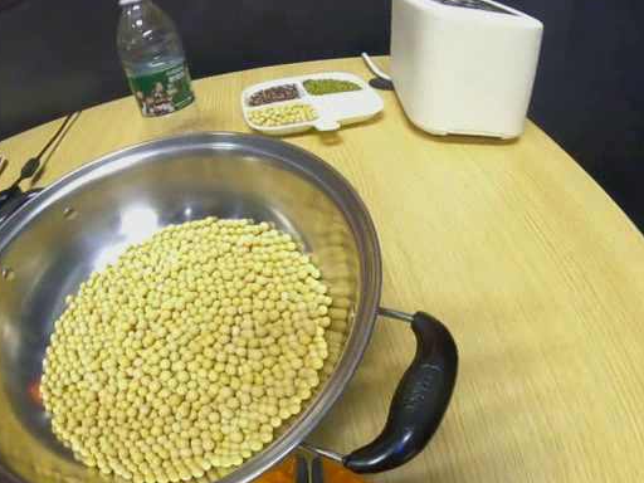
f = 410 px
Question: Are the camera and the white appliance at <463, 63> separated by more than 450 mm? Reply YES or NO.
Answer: NO.

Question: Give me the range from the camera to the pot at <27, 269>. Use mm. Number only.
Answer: 229

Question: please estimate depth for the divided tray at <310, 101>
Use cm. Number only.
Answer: 44.6

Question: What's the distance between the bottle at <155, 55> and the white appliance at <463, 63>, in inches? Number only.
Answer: 11.2

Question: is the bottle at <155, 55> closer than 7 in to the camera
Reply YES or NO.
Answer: NO.

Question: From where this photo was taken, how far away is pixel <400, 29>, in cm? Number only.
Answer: 40.2

